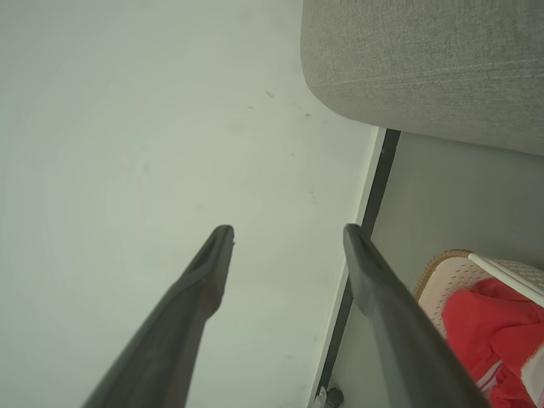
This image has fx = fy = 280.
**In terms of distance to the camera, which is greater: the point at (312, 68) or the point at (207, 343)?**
point at (207, 343)

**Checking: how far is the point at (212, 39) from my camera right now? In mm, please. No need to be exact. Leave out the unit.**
543

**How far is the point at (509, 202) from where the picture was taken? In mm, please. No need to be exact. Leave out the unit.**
403

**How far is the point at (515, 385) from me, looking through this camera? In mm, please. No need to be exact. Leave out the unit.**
306

